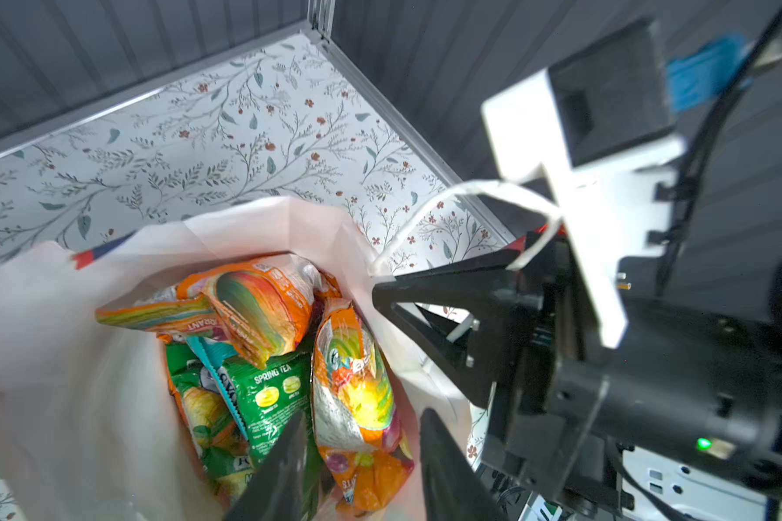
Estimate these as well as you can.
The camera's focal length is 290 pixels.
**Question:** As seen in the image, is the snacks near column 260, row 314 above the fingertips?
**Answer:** Yes

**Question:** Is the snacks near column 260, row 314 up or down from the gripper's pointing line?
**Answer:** Down

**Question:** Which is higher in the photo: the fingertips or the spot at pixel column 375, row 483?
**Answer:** The fingertips

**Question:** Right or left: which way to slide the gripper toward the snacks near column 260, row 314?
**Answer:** Left

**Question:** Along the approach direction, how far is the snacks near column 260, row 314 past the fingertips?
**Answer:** Approximately 9.9 centimetres

